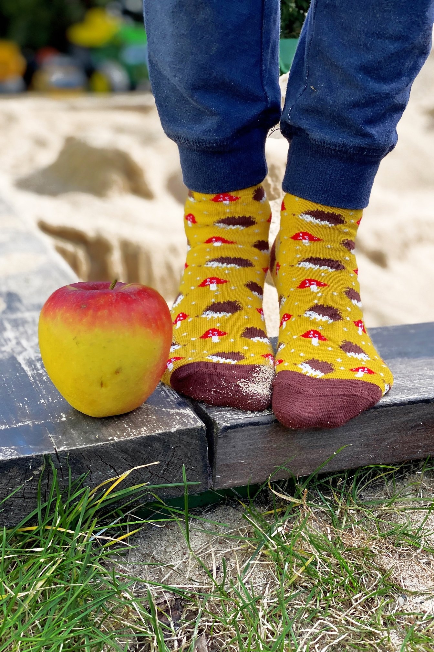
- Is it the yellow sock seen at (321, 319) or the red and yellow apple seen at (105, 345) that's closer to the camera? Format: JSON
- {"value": "red and yellow apple"}
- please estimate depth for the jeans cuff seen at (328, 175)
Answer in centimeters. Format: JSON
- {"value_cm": 60.9}
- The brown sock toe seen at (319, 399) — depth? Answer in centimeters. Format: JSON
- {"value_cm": 56.5}
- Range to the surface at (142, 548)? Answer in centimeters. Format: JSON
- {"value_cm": 56.6}
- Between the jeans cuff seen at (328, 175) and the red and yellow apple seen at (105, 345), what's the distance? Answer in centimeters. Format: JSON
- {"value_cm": 19.2}
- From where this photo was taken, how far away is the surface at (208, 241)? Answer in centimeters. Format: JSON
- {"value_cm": 67.1}
